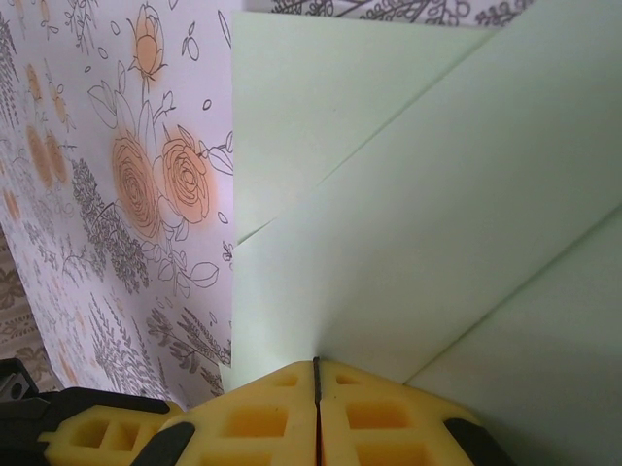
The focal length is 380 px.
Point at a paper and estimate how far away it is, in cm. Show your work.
Pixel: (459, 201)
Edge pixels: (378, 135), (509, 292)
Span in the image = √((509 - 378)² + (292 - 135)²) = 204 px
Real span ≈ 3.2 cm
Depth = focal length · real span / span in the image = 380 · 3.2 / 204 = 6.0 cm
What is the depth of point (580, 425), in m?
0.06
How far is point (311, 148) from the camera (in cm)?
7.4
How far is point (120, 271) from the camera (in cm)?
18.8
